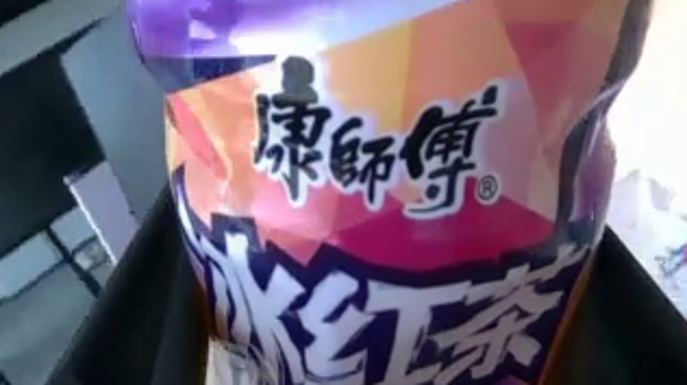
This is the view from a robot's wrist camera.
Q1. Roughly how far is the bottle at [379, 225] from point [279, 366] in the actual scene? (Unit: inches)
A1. about 1 in

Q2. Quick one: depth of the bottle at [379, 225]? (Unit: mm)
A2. about 71 mm

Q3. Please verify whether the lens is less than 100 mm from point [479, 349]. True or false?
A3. true

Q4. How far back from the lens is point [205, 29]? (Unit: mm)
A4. about 66 mm

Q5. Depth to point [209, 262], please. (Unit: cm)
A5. about 8 cm

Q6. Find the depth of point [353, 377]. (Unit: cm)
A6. about 8 cm

